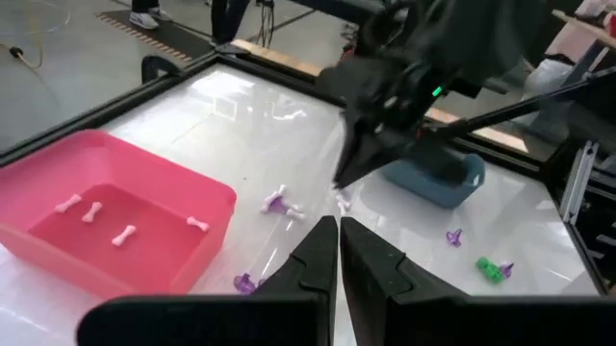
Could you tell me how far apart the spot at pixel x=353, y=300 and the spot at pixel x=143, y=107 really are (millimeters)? 510
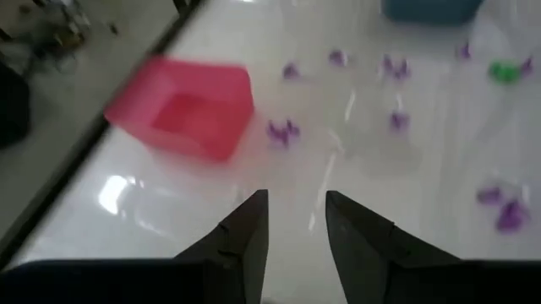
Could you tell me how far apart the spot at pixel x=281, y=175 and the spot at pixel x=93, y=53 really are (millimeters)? 2663
